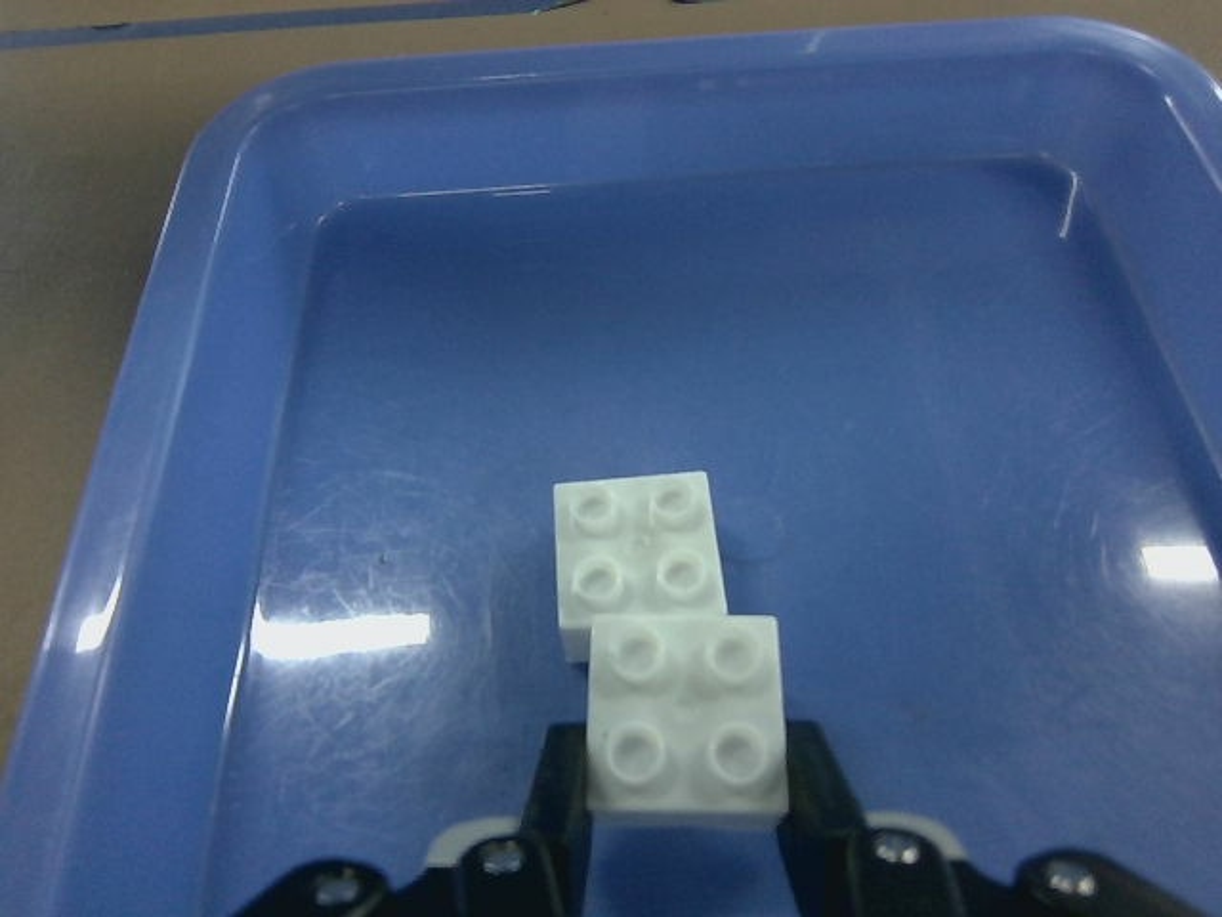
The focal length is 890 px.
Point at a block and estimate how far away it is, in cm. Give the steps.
Position in the image: (684, 730)
Edge pixels: (687, 616), (687, 824)
Size in pixels = 824 - 616 = 208 px
Actual size: about 3.3 cm
Depth = focal length * actual size / size in pixels = 890 * 3.3 / 208 = 14.1 cm
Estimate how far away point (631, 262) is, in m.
0.242
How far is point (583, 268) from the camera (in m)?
0.242
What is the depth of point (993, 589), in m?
0.188
